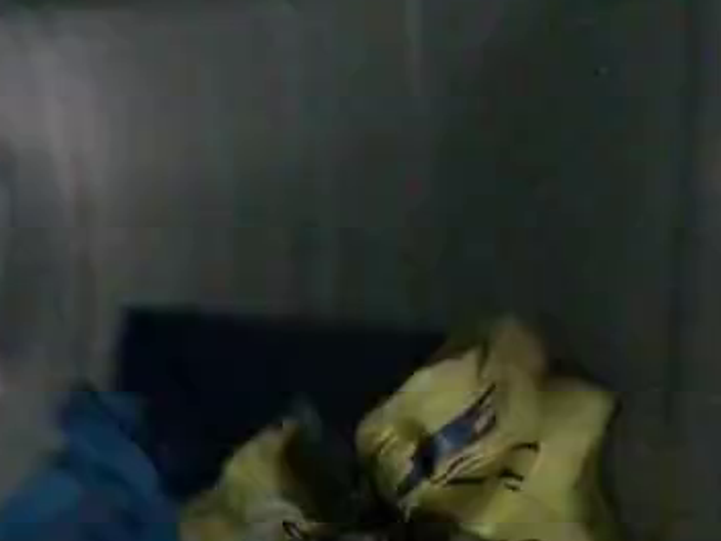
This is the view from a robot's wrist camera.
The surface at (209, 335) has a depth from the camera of 0.21 metres.
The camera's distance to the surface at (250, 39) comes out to 0.19 metres.
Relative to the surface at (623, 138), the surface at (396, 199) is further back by 0.03 metres.
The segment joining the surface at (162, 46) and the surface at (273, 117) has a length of 0.04 metres.
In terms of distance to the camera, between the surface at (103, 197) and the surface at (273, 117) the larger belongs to the surface at (103, 197).
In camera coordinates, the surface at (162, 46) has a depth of 0.21 metres.
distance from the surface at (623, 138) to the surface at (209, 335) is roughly 0.13 metres
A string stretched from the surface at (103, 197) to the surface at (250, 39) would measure 0.07 metres.
